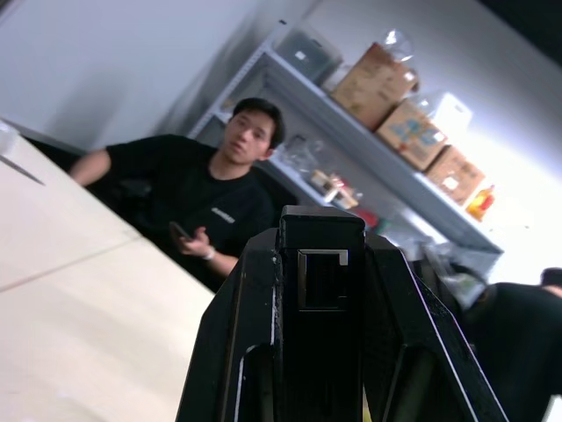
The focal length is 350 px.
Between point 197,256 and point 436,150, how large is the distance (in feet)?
4.020

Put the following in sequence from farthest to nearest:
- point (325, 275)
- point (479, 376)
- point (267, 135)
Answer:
point (267, 135) → point (325, 275) → point (479, 376)

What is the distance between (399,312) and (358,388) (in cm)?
2.7

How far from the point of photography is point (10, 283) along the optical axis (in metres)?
0.322

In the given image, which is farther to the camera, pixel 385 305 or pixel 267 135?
pixel 267 135

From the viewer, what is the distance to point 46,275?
0.372 meters

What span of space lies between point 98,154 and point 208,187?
0.340 m

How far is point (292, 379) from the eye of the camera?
0.079m

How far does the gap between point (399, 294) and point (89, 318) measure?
383 millimetres

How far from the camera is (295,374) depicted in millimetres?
79

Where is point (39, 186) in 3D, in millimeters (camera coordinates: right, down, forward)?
(-385, -41, 547)

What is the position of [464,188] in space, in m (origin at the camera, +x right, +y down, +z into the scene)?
(0.875, -0.115, 1.643)

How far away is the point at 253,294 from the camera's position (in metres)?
0.066

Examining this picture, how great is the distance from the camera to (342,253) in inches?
3.27

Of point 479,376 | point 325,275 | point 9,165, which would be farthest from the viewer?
point 9,165

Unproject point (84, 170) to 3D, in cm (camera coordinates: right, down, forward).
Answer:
(-58.0, -12.6, 101.5)

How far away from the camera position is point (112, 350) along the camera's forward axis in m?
0.347

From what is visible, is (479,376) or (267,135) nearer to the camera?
(479,376)

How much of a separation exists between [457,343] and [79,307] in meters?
0.399

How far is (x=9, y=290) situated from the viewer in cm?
31.3

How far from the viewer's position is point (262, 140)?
1.051 m

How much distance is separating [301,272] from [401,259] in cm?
2.3
